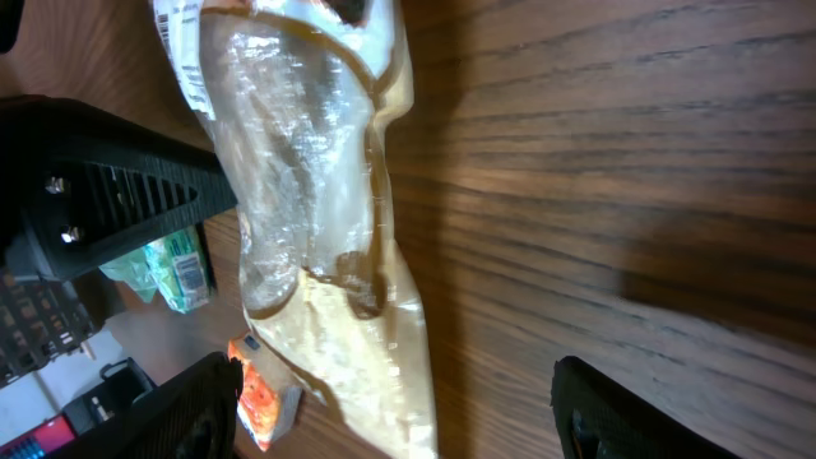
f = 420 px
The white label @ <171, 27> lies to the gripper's left.
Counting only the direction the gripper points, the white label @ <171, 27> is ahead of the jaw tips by 0.074 m.
